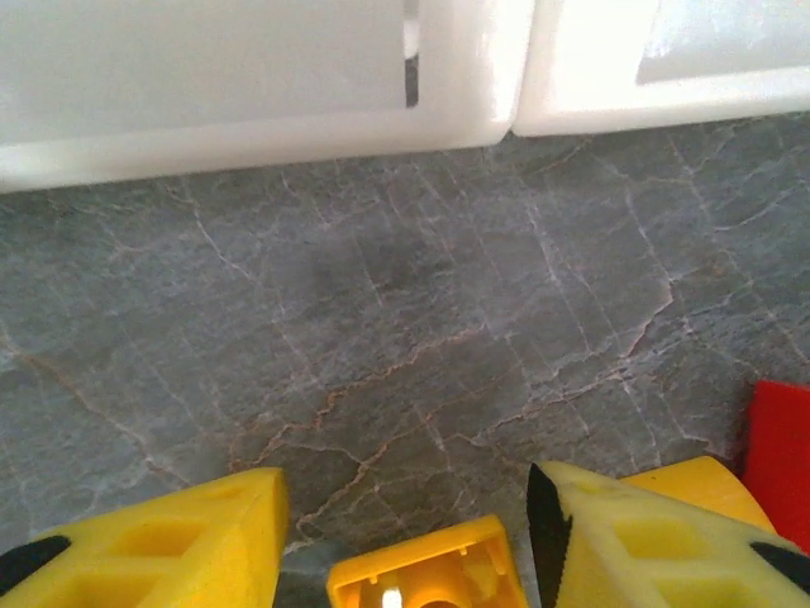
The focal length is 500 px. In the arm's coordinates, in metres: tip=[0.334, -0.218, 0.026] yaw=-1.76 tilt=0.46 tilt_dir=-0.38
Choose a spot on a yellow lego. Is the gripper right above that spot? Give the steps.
Yellow lego: pixel (424, 570)
Spot straight below the gripper: (400, 467)
Gap right in the image ≈ 0.003 m
Gap up in the image ≈ -0.012 m
Image right, in the arm's axes = (cos(yaw), sin(yaw)) = (cos(-1.76), sin(-1.76)) = (-0.188, -0.982)
Image up, in the arm's axes = (-sin(yaw), cos(yaw)) = (0.982, -0.188)
Move = gap right × image right + gap up × image up = 0.003 × (-0.188, -0.982) + (-0.012) × (0.982, -0.188) = (-0.012, -0.001) m
Target = tip + move = (0.334, -0.218) + (-0.012, -0.001) = (0.322, -0.219) m
Length of the move = √((-0.012)² + (-0.001)²) = 0.012 m
Lined up (within 0.02 m)? 0.012 < 0.02, so yes
